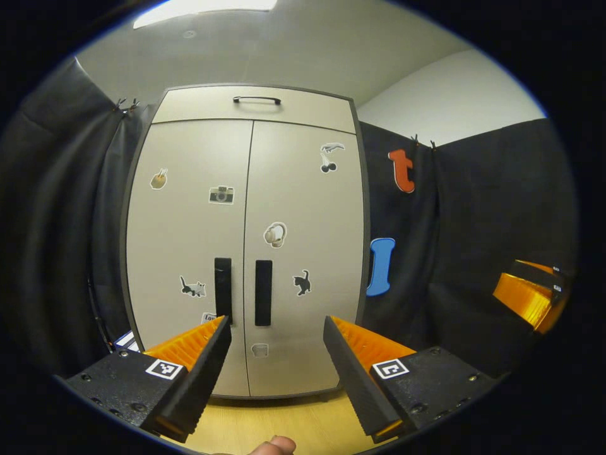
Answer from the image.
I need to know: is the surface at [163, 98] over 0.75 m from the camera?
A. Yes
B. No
B.
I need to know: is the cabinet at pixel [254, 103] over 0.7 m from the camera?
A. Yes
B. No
B.
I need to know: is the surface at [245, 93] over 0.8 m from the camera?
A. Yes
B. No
B.
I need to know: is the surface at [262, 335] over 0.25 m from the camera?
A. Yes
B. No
A.
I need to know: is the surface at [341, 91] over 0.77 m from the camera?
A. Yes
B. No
A.
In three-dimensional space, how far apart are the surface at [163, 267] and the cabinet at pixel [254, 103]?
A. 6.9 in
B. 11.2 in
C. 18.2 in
C.
